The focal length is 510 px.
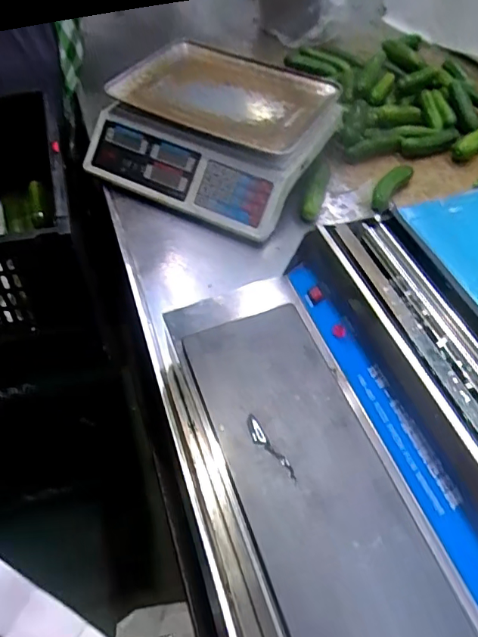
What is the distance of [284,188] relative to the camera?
78.7cm

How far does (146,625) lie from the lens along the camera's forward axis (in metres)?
1.193

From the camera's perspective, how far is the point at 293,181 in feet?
2.709

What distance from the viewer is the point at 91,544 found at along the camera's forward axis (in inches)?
49.67

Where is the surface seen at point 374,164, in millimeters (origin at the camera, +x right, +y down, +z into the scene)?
(246, -280, 926)

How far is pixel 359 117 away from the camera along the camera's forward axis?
0.974 meters

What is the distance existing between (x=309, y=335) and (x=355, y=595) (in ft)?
0.802

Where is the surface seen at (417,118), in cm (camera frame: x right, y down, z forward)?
(36.8, -41.3, 105.1)

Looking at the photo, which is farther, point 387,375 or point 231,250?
point 231,250

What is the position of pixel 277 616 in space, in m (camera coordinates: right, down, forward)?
(0.030, 0.226, 0.387)

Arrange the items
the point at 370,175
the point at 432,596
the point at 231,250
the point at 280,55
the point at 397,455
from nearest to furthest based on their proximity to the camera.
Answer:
the point at 432,596, the point at 397,455, the point at 231,250, the point at 370,175, the point at 280,55

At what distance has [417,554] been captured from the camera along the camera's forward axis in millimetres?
385

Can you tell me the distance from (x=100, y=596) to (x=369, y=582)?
3.478 feet

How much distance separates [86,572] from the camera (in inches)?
49.00

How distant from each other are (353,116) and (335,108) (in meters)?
0.098

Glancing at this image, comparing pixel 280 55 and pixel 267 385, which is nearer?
pixel 267 385

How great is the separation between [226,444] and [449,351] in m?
0.214

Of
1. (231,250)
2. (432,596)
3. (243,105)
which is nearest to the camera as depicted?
(432,596)

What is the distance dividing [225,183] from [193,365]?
399 millimetres

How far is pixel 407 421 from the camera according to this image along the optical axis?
1.476 feet

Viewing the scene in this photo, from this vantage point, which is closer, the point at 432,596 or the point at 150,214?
the point at 432,596

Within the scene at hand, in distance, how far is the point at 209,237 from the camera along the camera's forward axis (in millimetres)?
781

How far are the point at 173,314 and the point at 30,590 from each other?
419 millimetres
